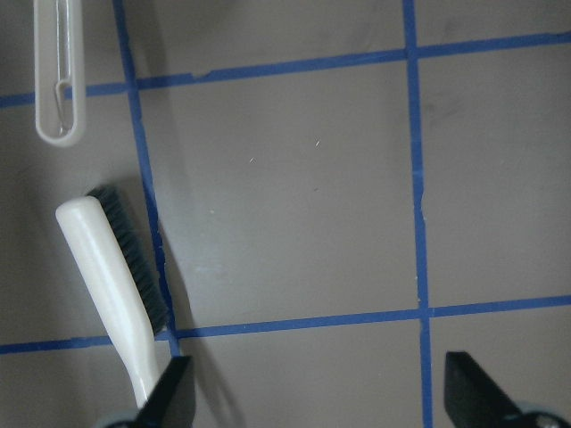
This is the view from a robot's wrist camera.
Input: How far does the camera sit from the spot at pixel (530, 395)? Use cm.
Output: 41.5 centimetres
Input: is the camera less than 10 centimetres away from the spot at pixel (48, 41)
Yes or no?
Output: no
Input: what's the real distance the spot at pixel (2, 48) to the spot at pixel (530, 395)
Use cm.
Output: 59.9 centimetres
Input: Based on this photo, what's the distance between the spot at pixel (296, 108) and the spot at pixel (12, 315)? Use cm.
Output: 34.4 centimetres
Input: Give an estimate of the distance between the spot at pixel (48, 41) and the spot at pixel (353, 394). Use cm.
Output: 40.4 centimetres
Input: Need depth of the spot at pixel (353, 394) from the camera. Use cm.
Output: 41.8 centimetres
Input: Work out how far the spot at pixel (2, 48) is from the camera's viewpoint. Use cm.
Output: 36.4 centimetres
